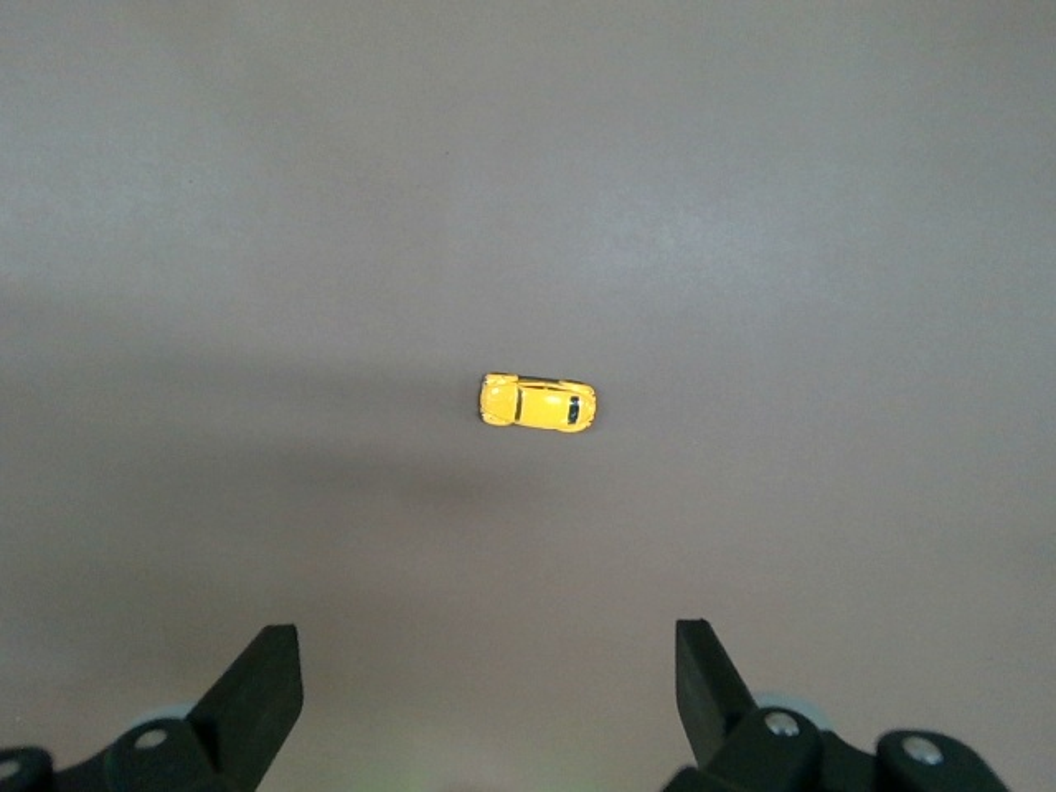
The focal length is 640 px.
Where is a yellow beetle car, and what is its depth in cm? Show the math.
Location: (563, 405)
Edges: (480, 397), (596, 408)
Apparent span = sqrt((596 - 480)^2 + (408 - 397)^2) = 117 px
Physical span ≈ 10.5 cm
Depth = focal length * physical span / apparent span = 640 * 10.5 / 117 = 57.4 cm
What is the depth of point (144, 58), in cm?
57.9
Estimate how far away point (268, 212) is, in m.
0.594
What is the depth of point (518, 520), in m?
0.625
